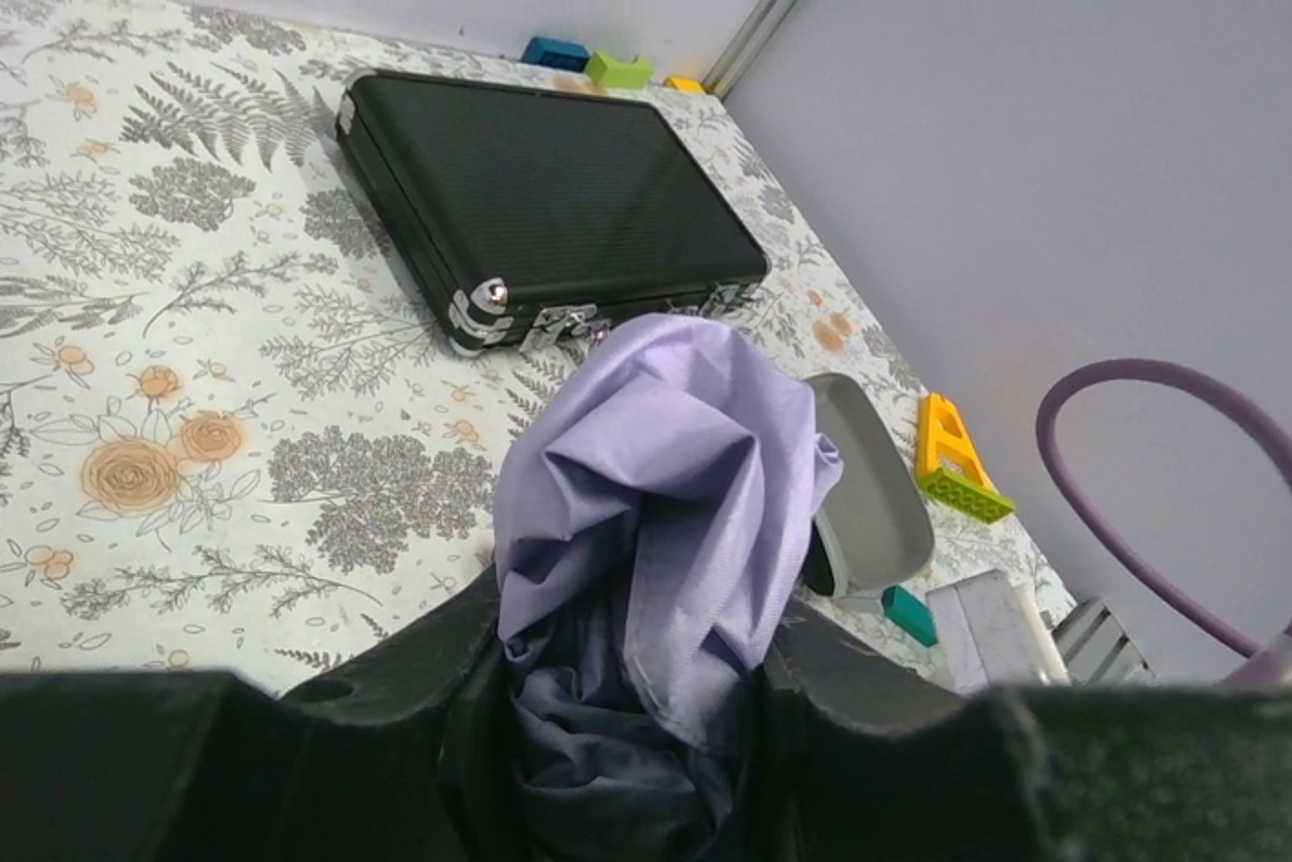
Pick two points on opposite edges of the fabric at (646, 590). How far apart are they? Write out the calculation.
Actual size ≈ 3.4 cm
Edges: (497, 542), (772, 631)
Apparent size = √((772 − 497)² + (631 − 542)²) = 289 px
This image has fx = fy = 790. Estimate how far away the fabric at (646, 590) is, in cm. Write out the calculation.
Depth = focal length × actual size ÷ apparent size = 790 × 3.4 ÷ 289 = 9.3 cm
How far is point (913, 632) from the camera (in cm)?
60.6
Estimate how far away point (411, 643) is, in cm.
8.6
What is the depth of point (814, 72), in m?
0.890
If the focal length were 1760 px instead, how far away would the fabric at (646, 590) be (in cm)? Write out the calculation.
Depth = focal length × actual size ÷ apparent size = 1760 × 3.4 ÷ 289 = 20.7 cm
